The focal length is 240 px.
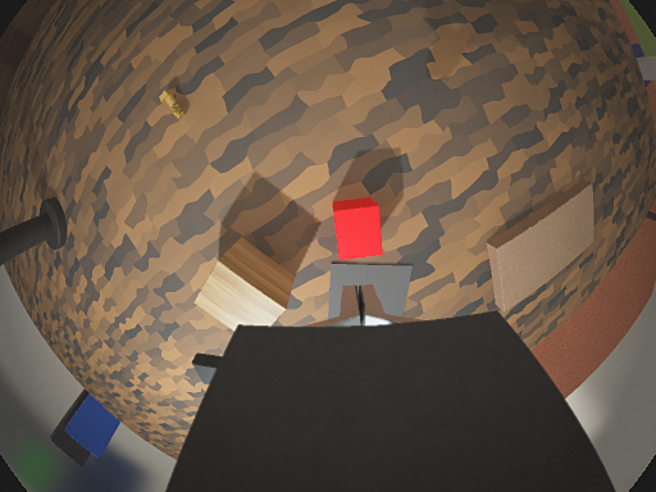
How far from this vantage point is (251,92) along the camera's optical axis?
0.612 feet

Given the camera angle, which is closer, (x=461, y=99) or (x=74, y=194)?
(x=461, y=99)

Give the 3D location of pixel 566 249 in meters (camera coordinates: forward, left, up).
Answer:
(0.215, -0.327, -0.004)

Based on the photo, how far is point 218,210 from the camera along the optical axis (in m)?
0.225

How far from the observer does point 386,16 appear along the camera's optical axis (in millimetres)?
156

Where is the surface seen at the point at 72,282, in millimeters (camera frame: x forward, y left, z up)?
(262, 473, -68)

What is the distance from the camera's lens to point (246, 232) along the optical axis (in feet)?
0.765

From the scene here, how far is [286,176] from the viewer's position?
0.215 m

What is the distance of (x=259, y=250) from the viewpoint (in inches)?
9.43

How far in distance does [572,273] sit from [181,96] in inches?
23.53

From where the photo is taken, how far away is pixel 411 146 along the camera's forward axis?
20.4 cm

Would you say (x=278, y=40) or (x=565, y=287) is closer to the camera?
(x=278, y=40)

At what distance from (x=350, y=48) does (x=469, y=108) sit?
0.131 m

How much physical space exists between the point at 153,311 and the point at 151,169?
0.645 feet

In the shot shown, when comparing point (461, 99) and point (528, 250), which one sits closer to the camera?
point (461, 99)

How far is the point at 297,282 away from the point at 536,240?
285 millimetres

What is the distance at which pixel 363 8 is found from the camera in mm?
154

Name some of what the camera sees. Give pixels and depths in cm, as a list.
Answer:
- tile (377, 274): 24.6 cm
- box (541, 245): 21.4 cm
- bolt (173, 103): 17.5 cm
- block (358, 228): 18.7 cm
